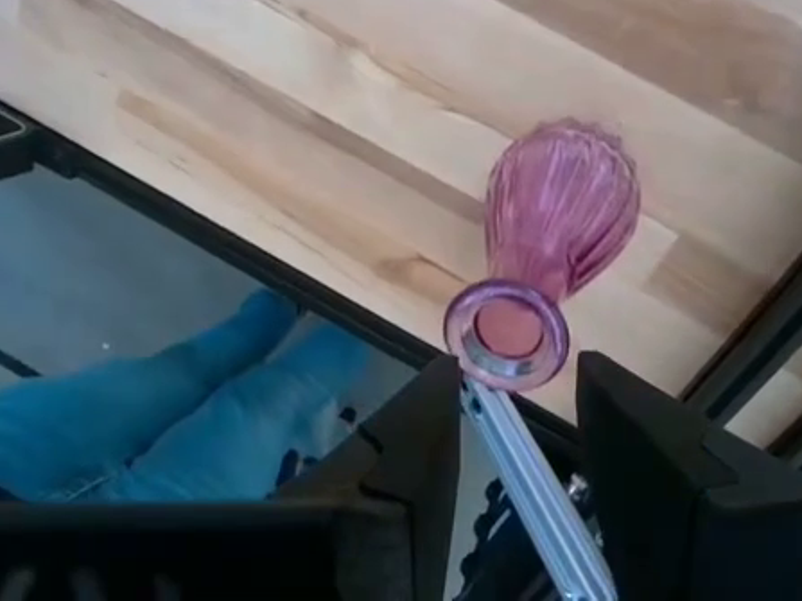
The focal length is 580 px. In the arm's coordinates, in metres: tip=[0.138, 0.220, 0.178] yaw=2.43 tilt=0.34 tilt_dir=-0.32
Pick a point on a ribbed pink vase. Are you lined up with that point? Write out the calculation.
Ribbed pink vase: pixel (562, 205)
Where the gripper would land: (609, 155)
Error right in the picture ≈ -0.014 m
Error up in the picture ≈ -0.012 m
Picture right, in the arm's axes = (cos(yaw), sin(yaw)) = (cos(2.43), sin(2.43)) = (-0.757, 0.653)
Picture up, in the arm's axes = (-sin(yaw), cos(yaw)) = (-0.653, -0.757)
Move = error right × picture right + error up × picture up = -0.014 × (-0.757, 0.653) + (-0.012) × (-0.653, -0.757) = (0.018, 0.000) m
Goal = tip + move = (0.138, 0.220) + (0.018, 0.000) = (0.156, 0.220) m
Distance to move = √(0.018² + 0.000²) = 0.018 m
Lined up (within 0.02 m)? 0.018 < 0.02, so yes
